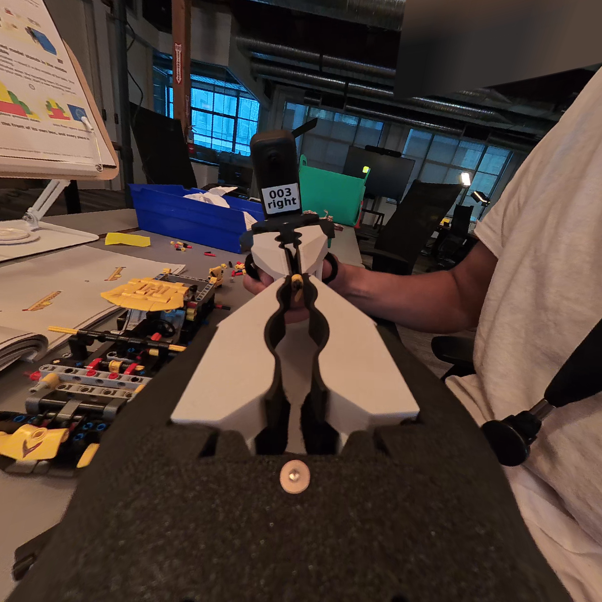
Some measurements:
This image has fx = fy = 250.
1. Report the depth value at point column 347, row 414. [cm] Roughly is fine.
7
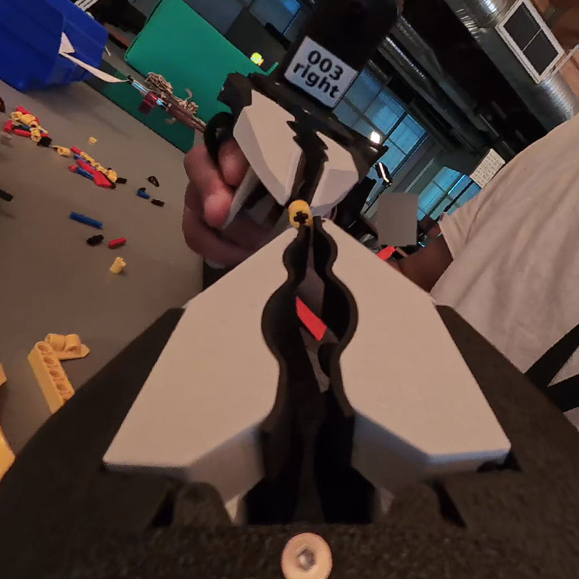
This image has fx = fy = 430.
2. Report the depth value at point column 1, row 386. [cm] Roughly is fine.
19
